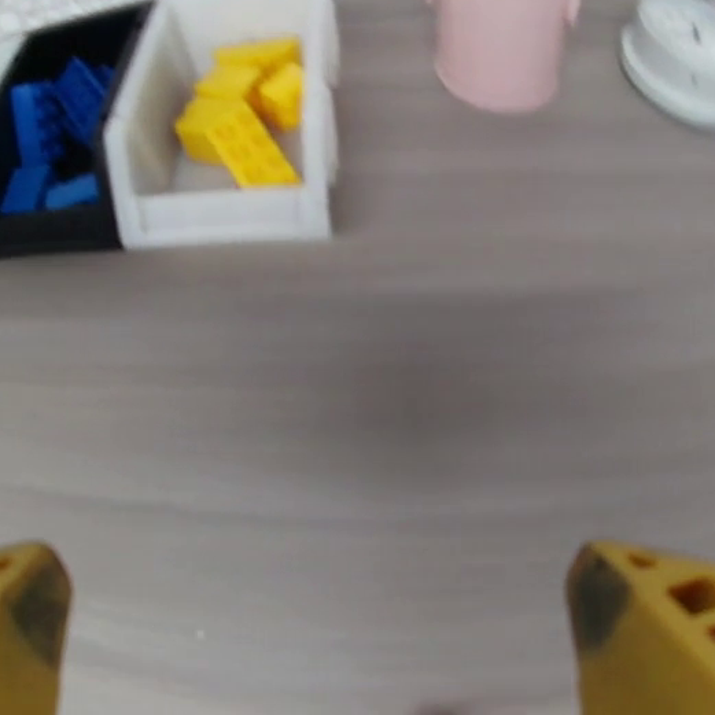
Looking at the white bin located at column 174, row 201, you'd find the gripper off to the right in this shot.
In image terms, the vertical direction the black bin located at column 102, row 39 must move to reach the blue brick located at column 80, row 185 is down.
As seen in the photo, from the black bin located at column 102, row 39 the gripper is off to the right.
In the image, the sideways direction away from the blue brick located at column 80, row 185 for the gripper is right.
